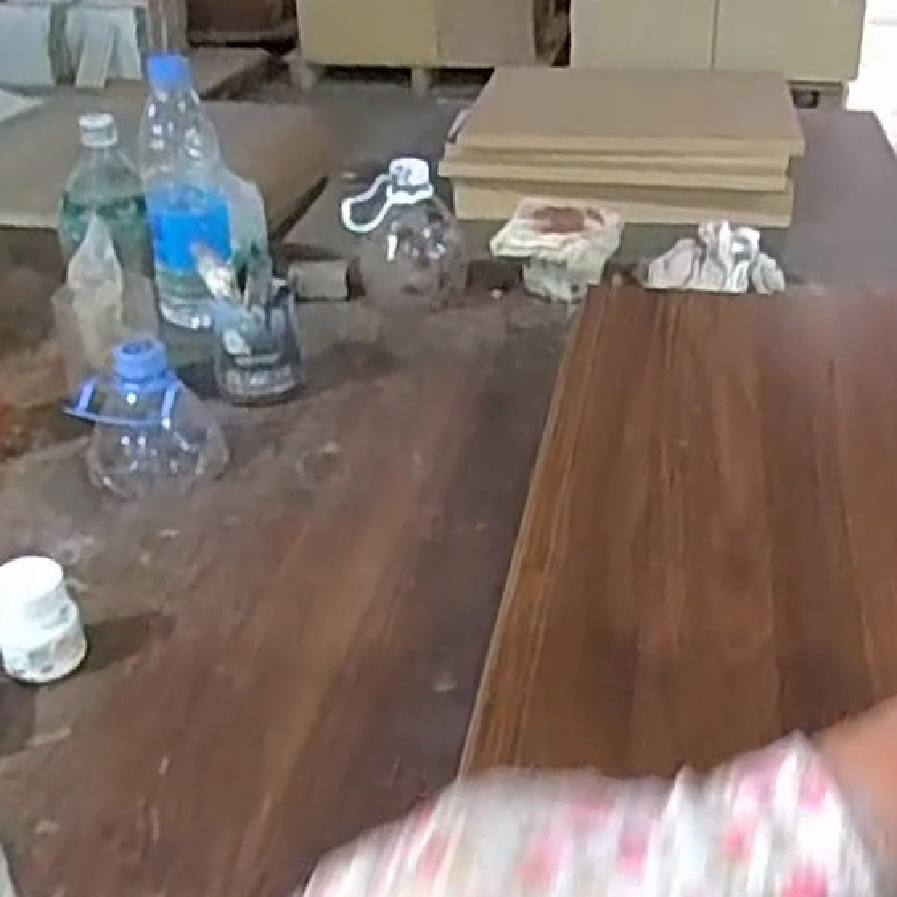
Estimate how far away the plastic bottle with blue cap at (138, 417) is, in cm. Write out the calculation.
Edge pixels: (121, 342), (177, 489)
Actual span ≈ 10.2 cm
Span in pixels = √((177 - 121)² + (489 - 342)²) = 157 px
Focal length ≈ 1180 px
Distance = focal length × actual span / span in pixels = 1180 × 10.2 / 157 = 76.7 cm
